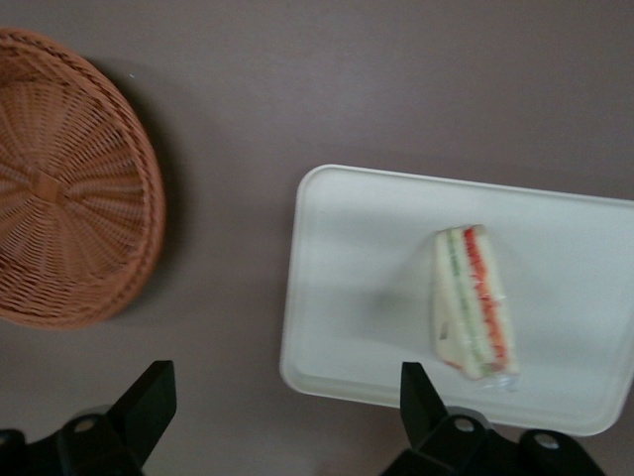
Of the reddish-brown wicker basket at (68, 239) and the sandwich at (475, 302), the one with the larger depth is the reddish-brown wicker basket.
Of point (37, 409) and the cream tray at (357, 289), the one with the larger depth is point (37, 409).
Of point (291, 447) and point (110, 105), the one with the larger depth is point (291, 447).
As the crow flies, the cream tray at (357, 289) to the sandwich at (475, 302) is 0.124 meters.
